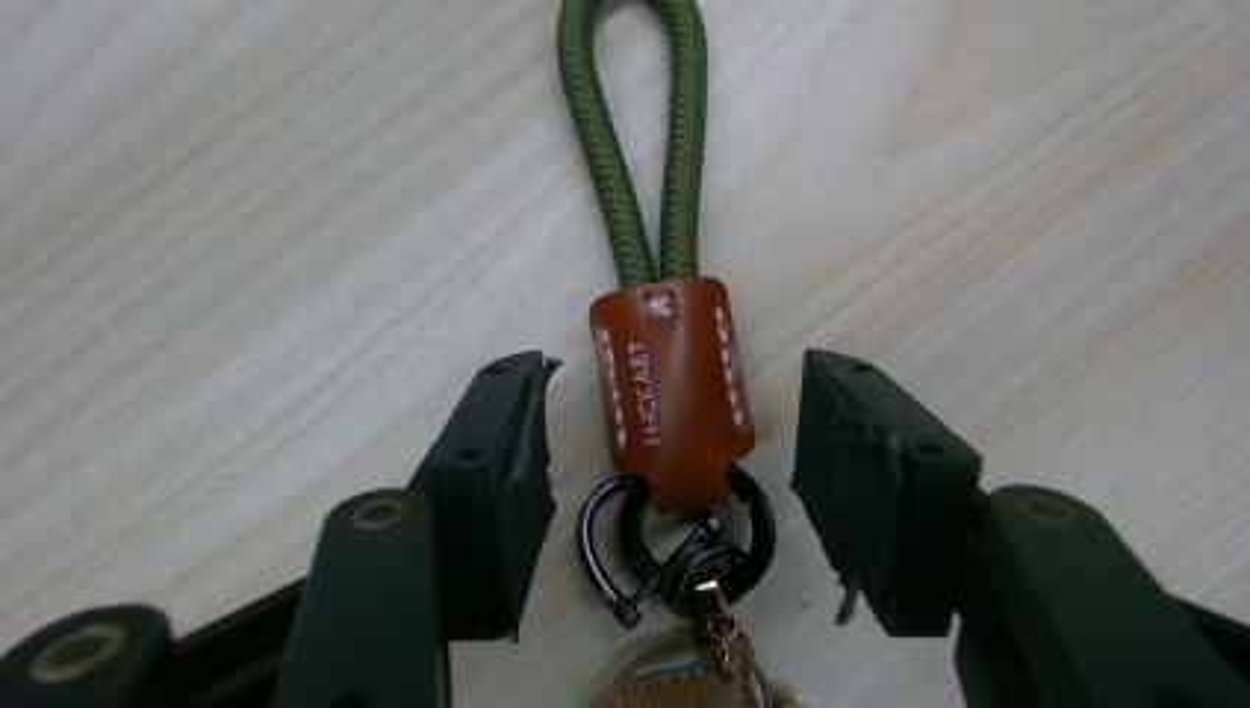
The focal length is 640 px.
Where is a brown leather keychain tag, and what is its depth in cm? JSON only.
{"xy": [661, 323], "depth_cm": 10.9}
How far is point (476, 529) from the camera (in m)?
0.068
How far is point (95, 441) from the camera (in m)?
0.120
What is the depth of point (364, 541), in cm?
6.1
